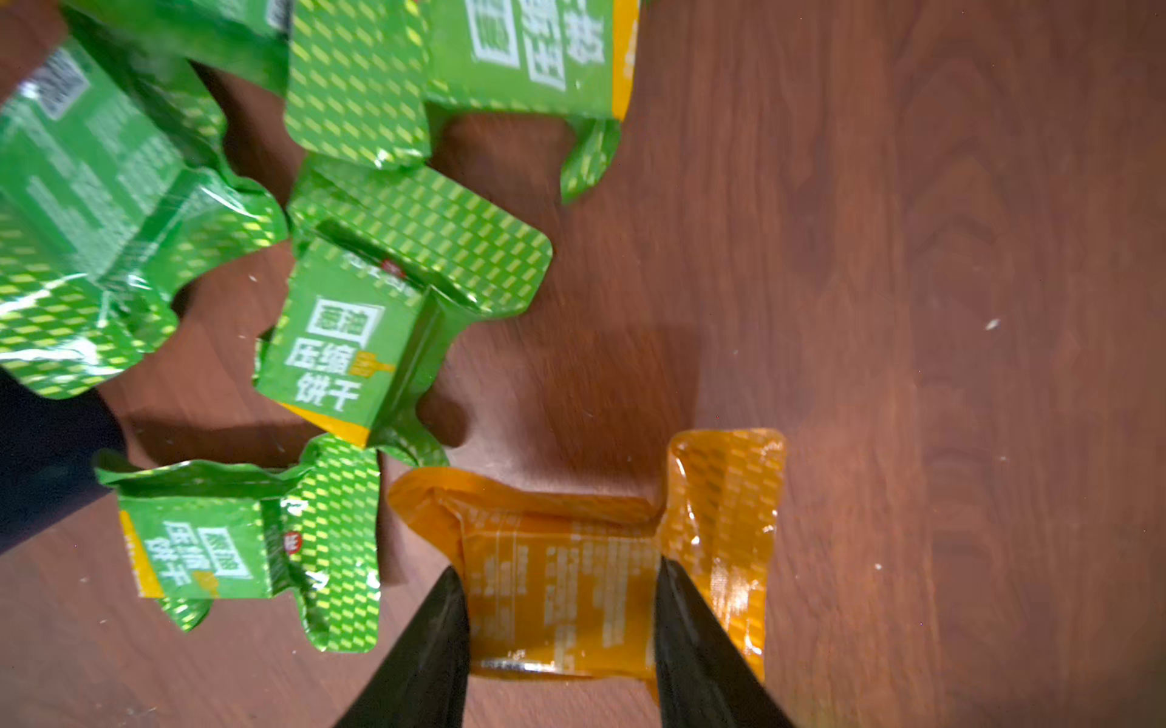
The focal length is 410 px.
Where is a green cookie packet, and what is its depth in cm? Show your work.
Pixel: (415, 261)
Endpoints: (317, 424), (446, 178)
Apparent size = sqrt((446 - 317)^2 + (424 - 178)^2) = 278 px
True size ≈ 6.3 cm
Distance = focal length * true size / apparent size = 410 * 6.3 / 278 = 9.3 cm
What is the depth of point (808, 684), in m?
0.152
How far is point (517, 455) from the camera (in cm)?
12.7
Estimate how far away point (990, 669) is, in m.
0.149
